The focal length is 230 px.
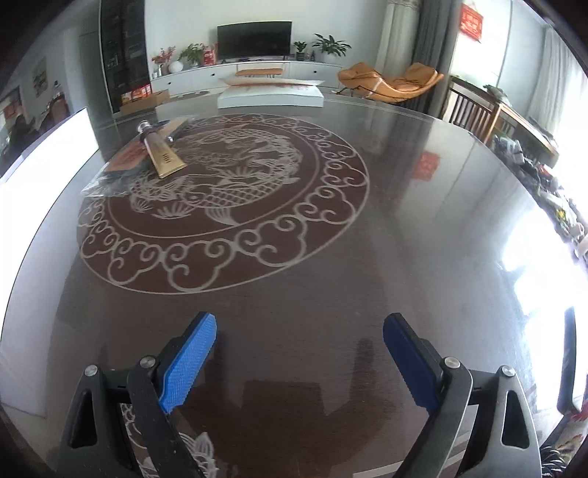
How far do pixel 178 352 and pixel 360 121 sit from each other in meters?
0.431

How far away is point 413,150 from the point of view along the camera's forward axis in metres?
0.307

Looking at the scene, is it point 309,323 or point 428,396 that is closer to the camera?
point 428,396

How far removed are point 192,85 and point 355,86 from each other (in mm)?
1954

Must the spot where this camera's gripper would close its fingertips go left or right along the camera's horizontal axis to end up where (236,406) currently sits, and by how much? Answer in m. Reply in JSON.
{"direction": "left", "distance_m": 0.036}

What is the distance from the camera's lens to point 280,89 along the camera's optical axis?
38.0 cm

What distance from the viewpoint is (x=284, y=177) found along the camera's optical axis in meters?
0.224

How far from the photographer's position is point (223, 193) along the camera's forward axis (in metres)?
0.203

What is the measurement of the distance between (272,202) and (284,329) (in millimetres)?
114

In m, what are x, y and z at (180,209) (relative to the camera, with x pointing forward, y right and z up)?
(0.183, -0.106, 0.039)

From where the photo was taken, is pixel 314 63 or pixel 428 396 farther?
pixel 314 63

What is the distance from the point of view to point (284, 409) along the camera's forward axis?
0.103m

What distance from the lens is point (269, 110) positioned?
1.162 ft

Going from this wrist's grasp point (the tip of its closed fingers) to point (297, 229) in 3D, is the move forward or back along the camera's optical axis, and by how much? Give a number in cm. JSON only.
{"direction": "forward", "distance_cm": 5.2}

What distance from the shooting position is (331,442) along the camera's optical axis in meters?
0.091

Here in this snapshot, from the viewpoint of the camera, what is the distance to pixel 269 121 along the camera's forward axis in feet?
1.040

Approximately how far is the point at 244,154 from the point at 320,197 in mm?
115

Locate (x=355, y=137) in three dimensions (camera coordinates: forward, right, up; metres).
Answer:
(0.306, 0.087, 0.175)

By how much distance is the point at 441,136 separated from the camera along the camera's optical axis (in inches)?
15.32

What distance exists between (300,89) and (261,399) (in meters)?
0.510

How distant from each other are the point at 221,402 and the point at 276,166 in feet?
0.730

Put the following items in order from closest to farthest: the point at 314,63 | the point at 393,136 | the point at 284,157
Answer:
the point at 284,157
the point at 393,136
the point at 314,63

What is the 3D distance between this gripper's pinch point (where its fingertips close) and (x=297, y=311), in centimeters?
1.1

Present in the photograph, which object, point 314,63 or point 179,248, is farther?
point 314,63

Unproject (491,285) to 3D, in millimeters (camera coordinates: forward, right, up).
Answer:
(159, 188, -32)

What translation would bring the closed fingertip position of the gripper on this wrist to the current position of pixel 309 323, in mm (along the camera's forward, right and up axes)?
(6, 6, -7)

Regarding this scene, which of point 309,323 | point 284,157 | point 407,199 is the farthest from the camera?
point 284,157
